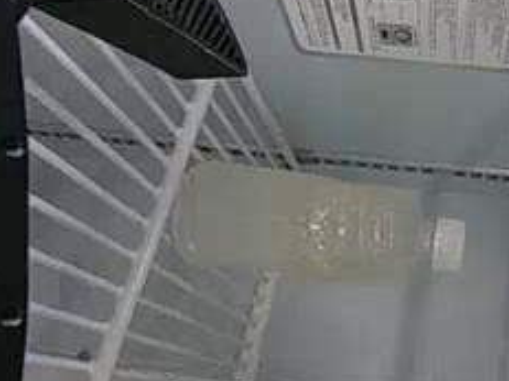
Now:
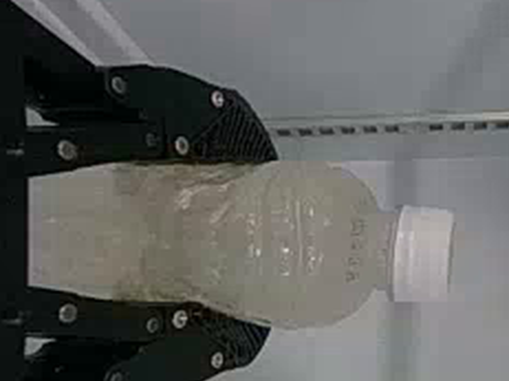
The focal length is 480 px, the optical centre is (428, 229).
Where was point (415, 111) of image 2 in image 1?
[445, 161]
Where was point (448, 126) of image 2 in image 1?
[469, 174]
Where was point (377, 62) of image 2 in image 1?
[425, 128]
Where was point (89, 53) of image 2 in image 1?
[237, 107]
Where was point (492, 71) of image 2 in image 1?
[505, 143]
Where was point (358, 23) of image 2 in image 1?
[416, 104]
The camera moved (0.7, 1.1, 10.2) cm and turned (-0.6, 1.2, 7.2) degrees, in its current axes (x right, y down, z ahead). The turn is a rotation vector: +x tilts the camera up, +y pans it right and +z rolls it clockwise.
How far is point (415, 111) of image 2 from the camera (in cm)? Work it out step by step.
Same point in image 1: (445, 161)
Lens distortion: small
Corrected for the turn = (445, 161) rotated by (0.6, -1.2, -7.2) degrees = (426, 155)
Shift in y = 155 − 111 = 44 px
Pixels from centre = 155 − 229 = -74 px
Depth = (focal length × move down − pixels from centre × move ahead) / shift = (480 × 1.1 − (-74) × 10.2) / 44 = (528 − (-754.8)) / 44 = 1282.8 / 44 = 29.2 cm
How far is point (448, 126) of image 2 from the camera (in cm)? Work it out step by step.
Same point in image 1: (469, 174)
Lens distortion: small
Corrected for the turn = (469, 174) rotated by (0.6, -1.2, -7.2) degrees = (451, 165)
Shift in y = 165 − 126 = 39 px
Pixels from centre = 165 − 229 = -64 px
Depth = (focal length × move down − pixels from centre × move ahead) / shift = (480 × 1.1 − (-64) × 10.2) / 39 = (528 − (-652.8)) / 39 = 1180.8 / 39 = 30.3 cm
